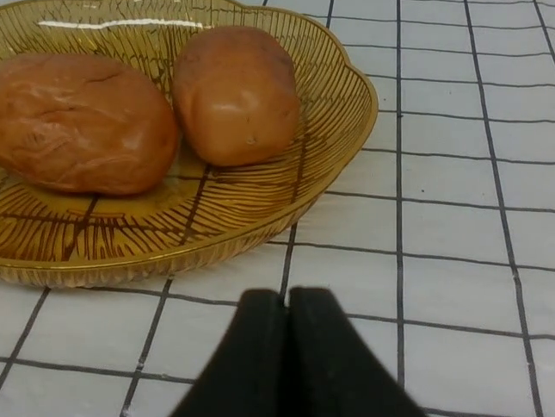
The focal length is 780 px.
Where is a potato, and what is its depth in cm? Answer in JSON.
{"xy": [70, 114], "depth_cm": 33.5}
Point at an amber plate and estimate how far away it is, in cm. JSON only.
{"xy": [28, 236], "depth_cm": 35.1}
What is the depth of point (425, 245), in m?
0.35
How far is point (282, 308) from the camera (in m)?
0.11
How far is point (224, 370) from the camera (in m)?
0.09
